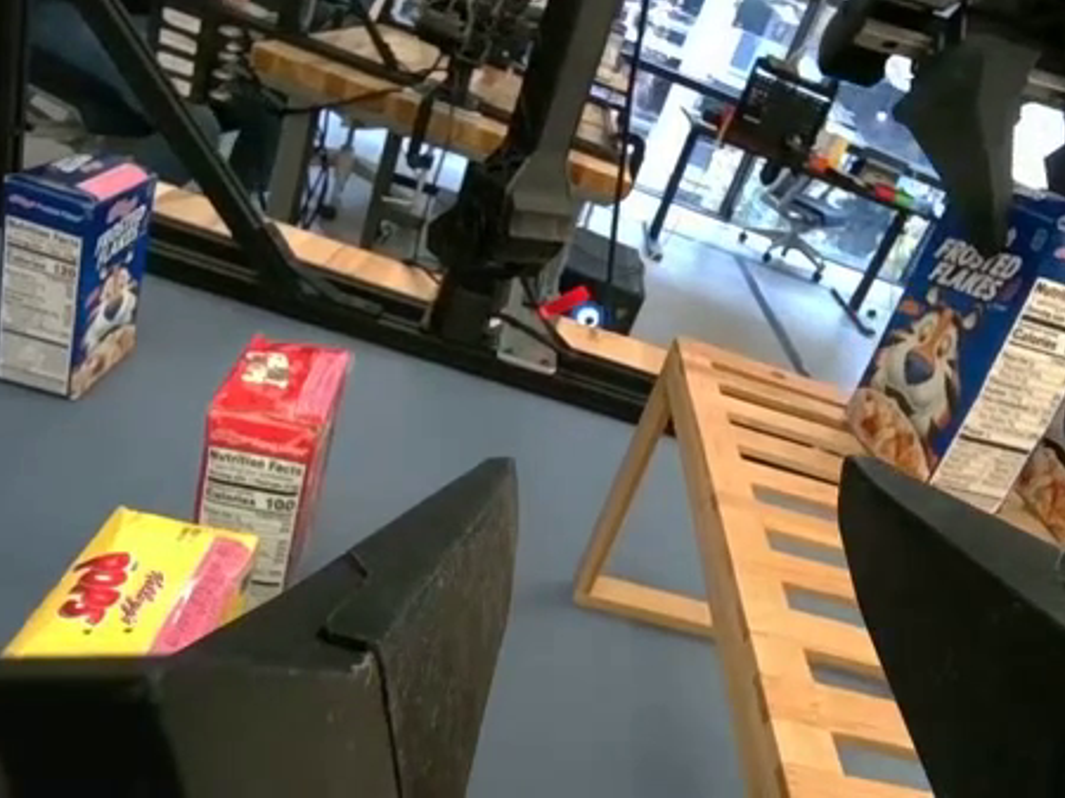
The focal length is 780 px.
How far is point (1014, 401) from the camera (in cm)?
29.1
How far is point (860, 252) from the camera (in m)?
4.754
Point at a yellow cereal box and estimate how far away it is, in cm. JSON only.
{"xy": [143, 597], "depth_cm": 20.1}
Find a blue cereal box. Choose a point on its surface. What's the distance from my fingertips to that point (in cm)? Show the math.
Where the fingertips would meet: pixel (700, 499), depth ≈ 10.9 cm
Blue cereal box: pixel (79, 197), depth ≈ 39.0 cm
Forward = object depth − fingertip depth = 39.0 − 10.9 = 28.1 cm
Right of the fingertips ≈ -28.9 cm
Down from the fingertips ≈ -10.5 cm
Total distance = √(forward² + right² + down²) = √(28.1² + (-28.9)² + (-10.5)²) = 41.7 cm
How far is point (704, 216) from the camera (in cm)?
468.5
